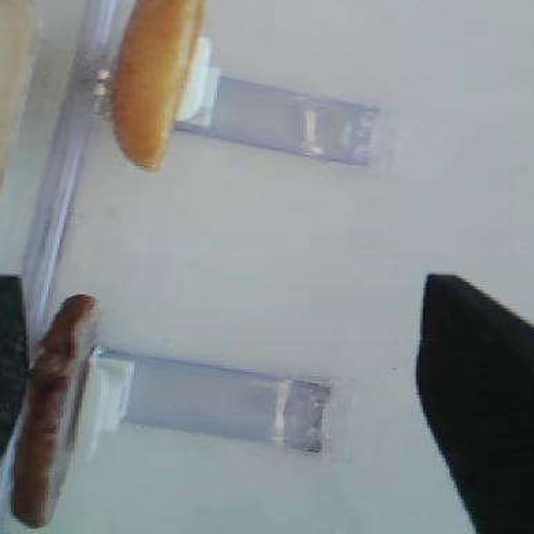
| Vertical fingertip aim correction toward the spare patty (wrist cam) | down |
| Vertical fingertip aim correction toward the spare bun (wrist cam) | up |
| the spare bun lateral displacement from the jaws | left: 2.6 cm |
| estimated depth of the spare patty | 25.0 cm |
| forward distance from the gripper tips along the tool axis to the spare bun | 15.7 cm |
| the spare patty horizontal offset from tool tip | left: 6.3 cm |
